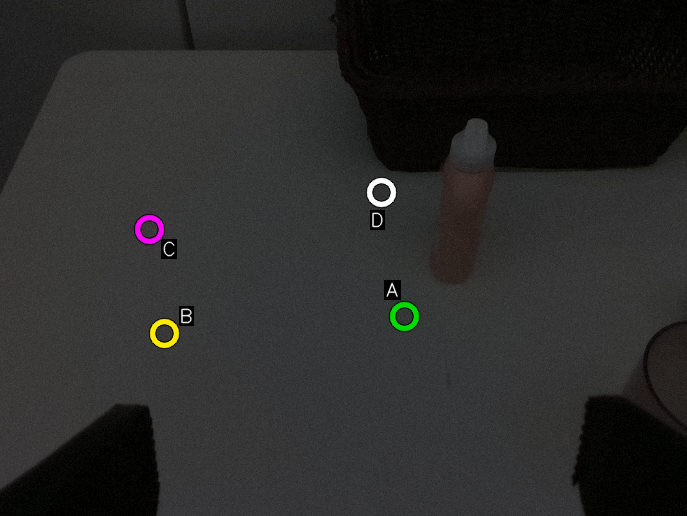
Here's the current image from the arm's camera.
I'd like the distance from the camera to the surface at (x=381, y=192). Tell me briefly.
Estimated at 20.8 inches.

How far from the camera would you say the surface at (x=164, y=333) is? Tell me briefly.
I'd estimate 17.2 inches.

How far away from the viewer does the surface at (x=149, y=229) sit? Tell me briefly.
The surface at (x=149, y=229) sits about 19.7 inches away.

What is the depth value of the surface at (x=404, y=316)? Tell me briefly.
Around 17.6 inches.

